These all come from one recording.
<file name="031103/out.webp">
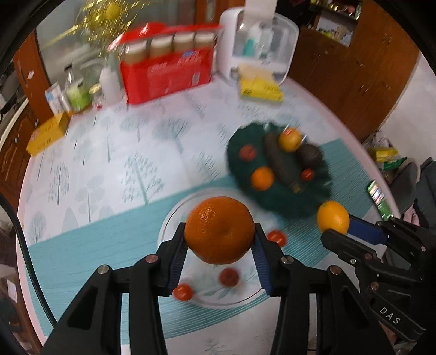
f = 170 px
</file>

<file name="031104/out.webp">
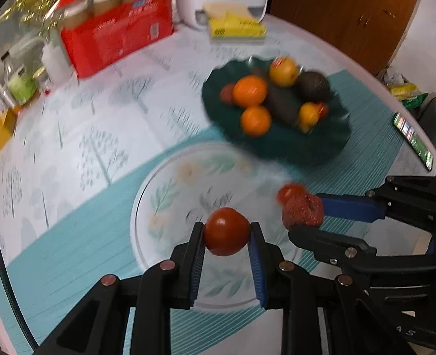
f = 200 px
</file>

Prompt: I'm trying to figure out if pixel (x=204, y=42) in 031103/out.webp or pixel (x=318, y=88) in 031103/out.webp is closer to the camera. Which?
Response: pixel (x=204, y=42) in 031103/out.webp

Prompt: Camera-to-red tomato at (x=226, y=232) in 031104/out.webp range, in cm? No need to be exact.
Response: 10

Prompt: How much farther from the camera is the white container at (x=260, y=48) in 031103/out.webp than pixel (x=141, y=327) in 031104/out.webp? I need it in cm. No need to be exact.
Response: 36

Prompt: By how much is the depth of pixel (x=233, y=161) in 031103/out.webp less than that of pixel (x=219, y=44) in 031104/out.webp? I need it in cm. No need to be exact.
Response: 8

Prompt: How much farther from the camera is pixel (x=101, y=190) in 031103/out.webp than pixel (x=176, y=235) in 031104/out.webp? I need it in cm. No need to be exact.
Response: 7

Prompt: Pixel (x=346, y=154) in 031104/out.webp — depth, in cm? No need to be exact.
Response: 26

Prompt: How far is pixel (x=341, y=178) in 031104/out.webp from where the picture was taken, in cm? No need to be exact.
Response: 24

